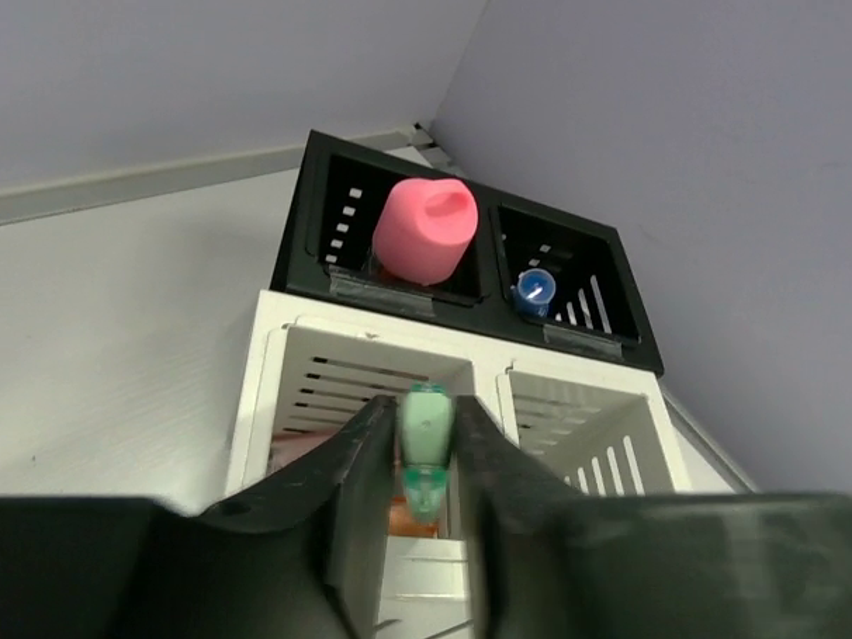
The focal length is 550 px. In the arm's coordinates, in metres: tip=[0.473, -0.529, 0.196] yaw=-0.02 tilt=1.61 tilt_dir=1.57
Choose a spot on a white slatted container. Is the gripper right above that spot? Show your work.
White slatted container: pixel (266, 365)
Where the gripper would land: (422, 404)
Offset right in the image ≈ -0.042 m
Offset up in the image ≈ 0.026 m
Image right, in the arm's axes = (cos(yaw), sin(yaw)) = (cos(-0.02), sin(-0.02)) = (1.000, -0.020)
Image up, in the arm's axes = (-sin(yaw), cos(yaw)) = (0.020, 1.000)
Move = offset right × image right + offset up × image up = -0.042 × (1.000, -0.020) + 0.026 × (0.020, 1.000) = (-0.041, 0.027) m
New position = tip + move = (0.473, -0.529) + (-0.041, 0.027) = (0.432, -0.502) m
Length of the move = √((-0.041)² + 0.027²) = 0.049 m
Lined up (within 0.02 m)? 0.049 ≥ 0.02, so no
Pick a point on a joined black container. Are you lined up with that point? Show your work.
Joined black container: pixel (307, 225)
Where the gripper would land: (422, 404)
Offset right in the image ≈ -0.041 m
Offset up in the image ≈ 0.098 m
Image right, in the arm's axes = (cos(yaw), sin(yaw)) = (cos(-0.02), sin(-0.02)) = (1.000, -0.020)
Image up, in the arm's axes = (-sin(yaw), cos(yaw)) = (0.020, 1.000)
Move = offset right × image right + offset up × image up = -0.041 × (1.000, -0.020) + 0.098 × (0.020, 1.000) = (-0.039, 0.099) m
New position = tip + move = (0.473, -0.529) + (-0.039, 0.099) = (0.434, -0.430) m
Length of the move = √((-0.039)² + 0.099²) = 0.106 m
Lined up (within 0.02 m)? 0.106 ≥ 0.02, so no
